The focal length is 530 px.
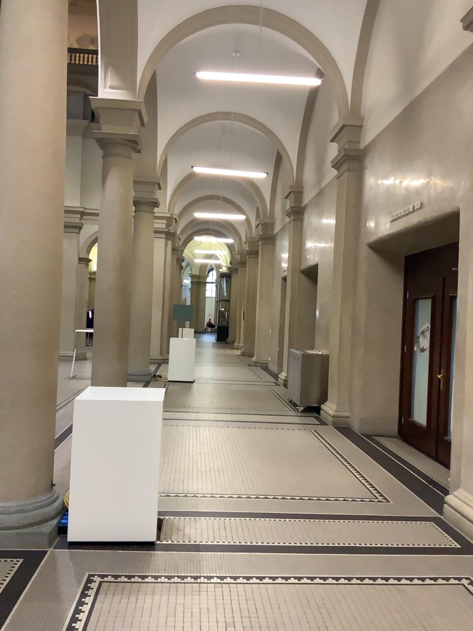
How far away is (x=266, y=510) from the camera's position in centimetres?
431

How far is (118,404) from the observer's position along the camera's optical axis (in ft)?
12.1

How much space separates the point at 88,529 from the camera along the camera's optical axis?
141 inches

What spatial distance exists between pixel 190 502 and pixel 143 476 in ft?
3.08

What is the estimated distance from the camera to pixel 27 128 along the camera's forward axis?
144 inches

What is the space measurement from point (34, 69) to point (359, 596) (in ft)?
13.2

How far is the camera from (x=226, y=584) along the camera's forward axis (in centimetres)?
316

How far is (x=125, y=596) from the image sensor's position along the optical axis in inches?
117

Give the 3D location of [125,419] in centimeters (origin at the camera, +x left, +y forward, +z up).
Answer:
(76, 365, -77)

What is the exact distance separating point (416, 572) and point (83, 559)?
7.02 ft

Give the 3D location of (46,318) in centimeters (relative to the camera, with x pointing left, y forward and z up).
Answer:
(135, 376, -7)

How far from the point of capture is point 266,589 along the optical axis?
10.2ft

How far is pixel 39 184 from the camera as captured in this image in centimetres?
369

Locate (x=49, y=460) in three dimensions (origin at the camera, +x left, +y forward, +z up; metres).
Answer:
(1.36, 3.84, -1.11)

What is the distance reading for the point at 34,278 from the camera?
368 centimetres

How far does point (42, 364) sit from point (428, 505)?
349 cm
